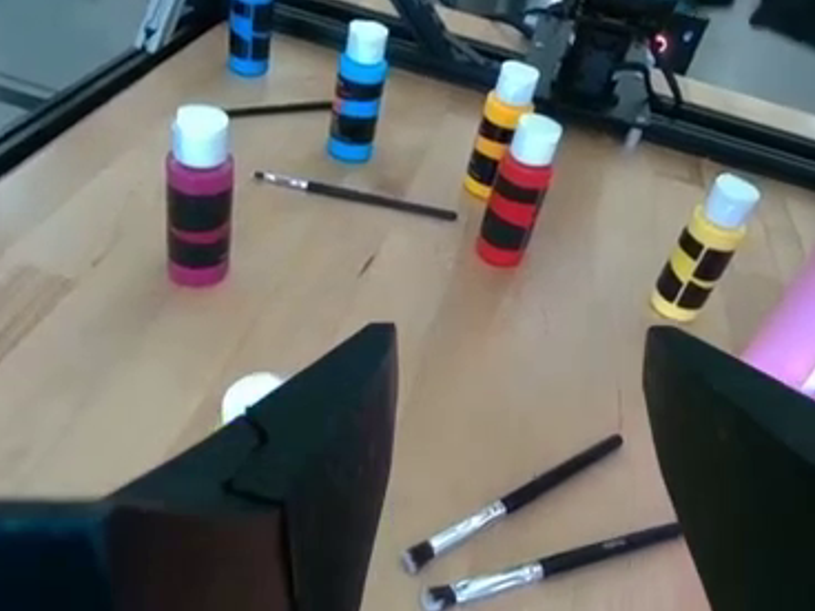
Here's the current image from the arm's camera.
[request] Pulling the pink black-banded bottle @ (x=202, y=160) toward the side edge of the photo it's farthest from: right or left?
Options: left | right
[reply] right
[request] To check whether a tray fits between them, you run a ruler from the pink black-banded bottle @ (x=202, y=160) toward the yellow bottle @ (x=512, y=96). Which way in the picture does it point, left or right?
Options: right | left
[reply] right
